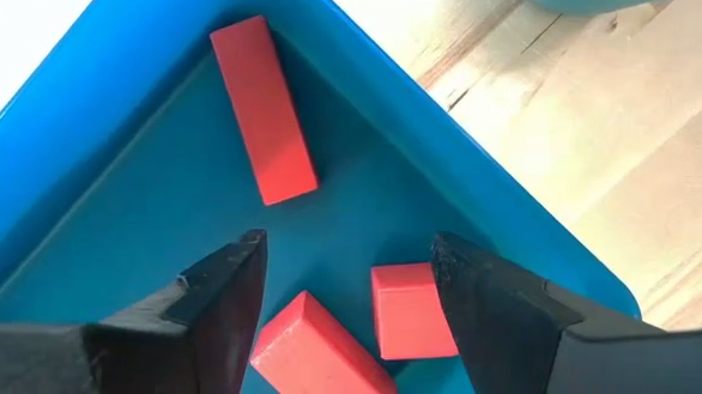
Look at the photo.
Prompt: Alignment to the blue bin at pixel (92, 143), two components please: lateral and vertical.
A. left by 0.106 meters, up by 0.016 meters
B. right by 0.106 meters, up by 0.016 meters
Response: A

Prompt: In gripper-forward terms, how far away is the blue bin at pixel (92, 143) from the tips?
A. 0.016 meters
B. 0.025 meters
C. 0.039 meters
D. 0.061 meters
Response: D

